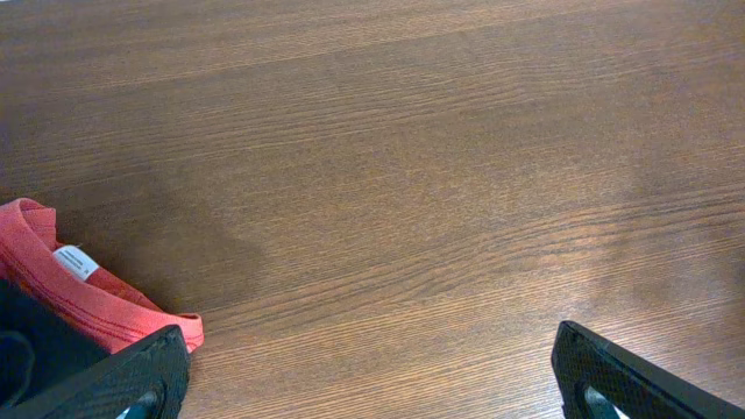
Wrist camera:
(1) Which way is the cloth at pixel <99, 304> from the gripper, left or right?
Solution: left
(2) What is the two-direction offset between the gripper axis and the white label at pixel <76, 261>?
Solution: 20.2 cm left; 7.1 cm down
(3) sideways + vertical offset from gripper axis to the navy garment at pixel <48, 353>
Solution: 18.2 cm left; 9.2 cm down
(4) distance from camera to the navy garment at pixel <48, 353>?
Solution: 21.0 cm
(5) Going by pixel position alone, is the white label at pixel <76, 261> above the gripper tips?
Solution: yes
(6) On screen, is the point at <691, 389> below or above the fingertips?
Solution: below
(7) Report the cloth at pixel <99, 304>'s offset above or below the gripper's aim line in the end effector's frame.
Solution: 8.8 cm down
